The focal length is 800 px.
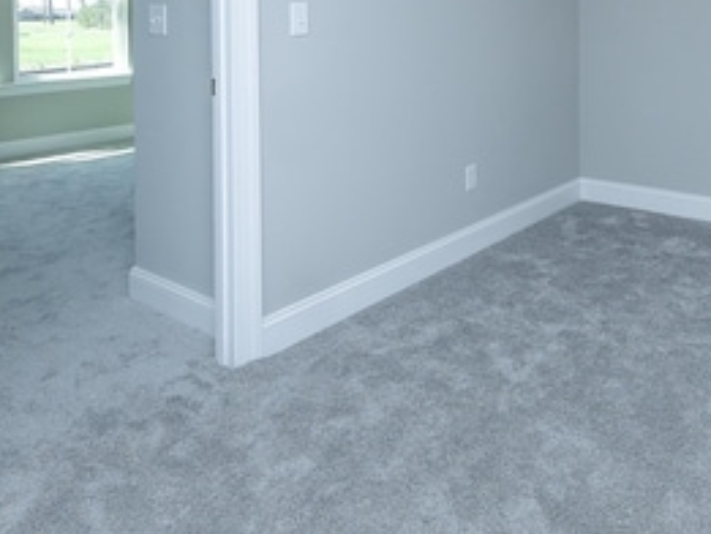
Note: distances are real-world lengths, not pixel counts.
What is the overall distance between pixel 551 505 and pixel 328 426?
28.8 inches

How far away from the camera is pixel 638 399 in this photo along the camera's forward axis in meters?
2.44

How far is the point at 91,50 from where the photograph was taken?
7895 millimetres

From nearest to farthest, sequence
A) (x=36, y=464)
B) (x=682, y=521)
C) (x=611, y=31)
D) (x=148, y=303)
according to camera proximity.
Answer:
(x=682, y=521) < (x=36, y=464) < (x=148, y=303) < (x=611, y=31)

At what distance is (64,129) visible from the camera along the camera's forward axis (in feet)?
25.1

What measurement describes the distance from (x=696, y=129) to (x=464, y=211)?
144cm

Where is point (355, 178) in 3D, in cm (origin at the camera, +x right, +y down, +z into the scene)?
(1, -36, 322)

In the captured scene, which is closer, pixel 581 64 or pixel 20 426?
pixel 20 426

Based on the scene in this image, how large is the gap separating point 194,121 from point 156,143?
0.98ft

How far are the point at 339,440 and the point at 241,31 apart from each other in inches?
52.3

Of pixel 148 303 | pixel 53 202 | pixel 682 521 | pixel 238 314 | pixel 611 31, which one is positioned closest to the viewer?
pixel 682 521

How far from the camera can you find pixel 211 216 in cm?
309

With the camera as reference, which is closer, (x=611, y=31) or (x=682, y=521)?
(x=682, y=521)

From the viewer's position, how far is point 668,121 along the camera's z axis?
4.21 meters

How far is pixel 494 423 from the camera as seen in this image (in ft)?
7.83

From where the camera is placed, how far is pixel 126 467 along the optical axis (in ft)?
7.71

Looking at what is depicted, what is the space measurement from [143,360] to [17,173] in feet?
13.5

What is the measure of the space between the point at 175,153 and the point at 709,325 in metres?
2.16

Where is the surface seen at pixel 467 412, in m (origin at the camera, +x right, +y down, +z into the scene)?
(0.35, 0.43, 2.46)

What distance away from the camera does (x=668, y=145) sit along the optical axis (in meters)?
4.25

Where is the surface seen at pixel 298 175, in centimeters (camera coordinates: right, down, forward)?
(-20, -34, 297)

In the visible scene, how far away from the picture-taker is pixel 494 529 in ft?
6.34
